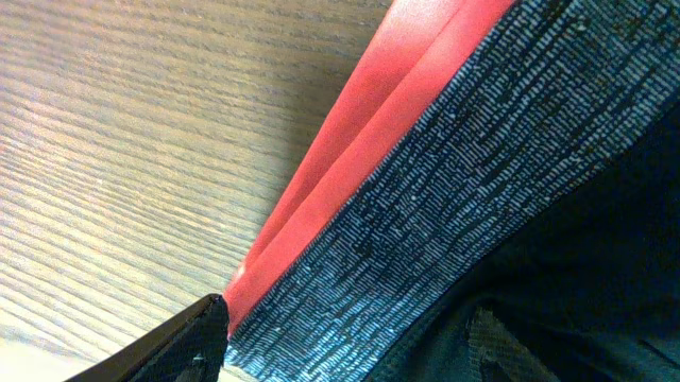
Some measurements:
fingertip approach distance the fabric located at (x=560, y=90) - 8 mm
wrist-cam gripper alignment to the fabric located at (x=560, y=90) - 49 mm right, 59 mm up
